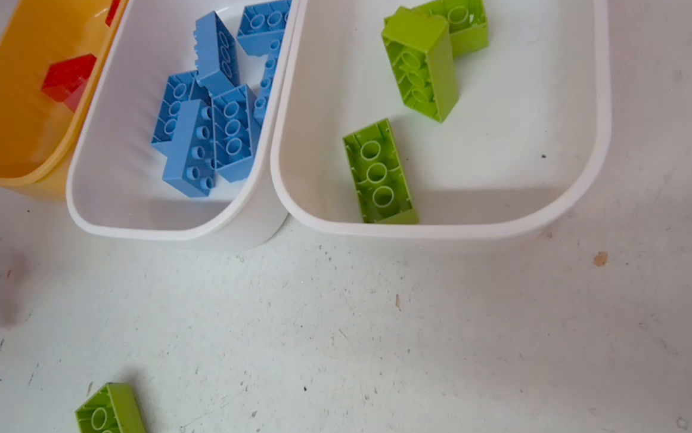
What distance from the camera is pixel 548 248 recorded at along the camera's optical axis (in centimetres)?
22.5

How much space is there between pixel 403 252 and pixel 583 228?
99mm

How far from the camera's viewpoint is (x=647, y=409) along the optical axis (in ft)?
0.609

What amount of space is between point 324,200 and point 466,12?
145 millimetres

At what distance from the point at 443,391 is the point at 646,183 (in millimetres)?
151

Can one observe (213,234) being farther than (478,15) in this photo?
No

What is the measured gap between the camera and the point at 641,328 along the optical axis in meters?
0.198

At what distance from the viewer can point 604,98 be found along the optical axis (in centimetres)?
17.7

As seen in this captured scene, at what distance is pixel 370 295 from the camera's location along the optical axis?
249mm

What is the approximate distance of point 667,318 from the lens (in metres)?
0.196

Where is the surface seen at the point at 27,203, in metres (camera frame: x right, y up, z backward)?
(-0.324, 0.012, -0.402)

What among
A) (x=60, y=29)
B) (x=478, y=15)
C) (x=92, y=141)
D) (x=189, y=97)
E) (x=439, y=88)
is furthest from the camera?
(x=60, y=29)

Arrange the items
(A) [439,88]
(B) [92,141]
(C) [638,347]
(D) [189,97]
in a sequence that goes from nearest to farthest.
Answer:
(C) [638,347]
(A) [439,88]
(B) [92,141]
(D) [189,97]

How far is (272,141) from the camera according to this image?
0.775 ft

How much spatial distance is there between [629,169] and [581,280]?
0.213 feet

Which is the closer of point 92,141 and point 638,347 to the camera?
point 638,347

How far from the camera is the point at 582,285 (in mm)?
213

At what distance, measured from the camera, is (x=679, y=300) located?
0.646 feet

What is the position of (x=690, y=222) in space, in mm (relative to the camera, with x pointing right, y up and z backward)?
(174, -4, -208)

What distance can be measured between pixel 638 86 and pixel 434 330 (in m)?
0.176

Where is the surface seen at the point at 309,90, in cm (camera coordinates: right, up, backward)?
(-2.4, 7.3, -25.9)

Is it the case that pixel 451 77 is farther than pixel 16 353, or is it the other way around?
pixel 16 353

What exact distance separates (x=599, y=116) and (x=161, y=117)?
30.8 cm
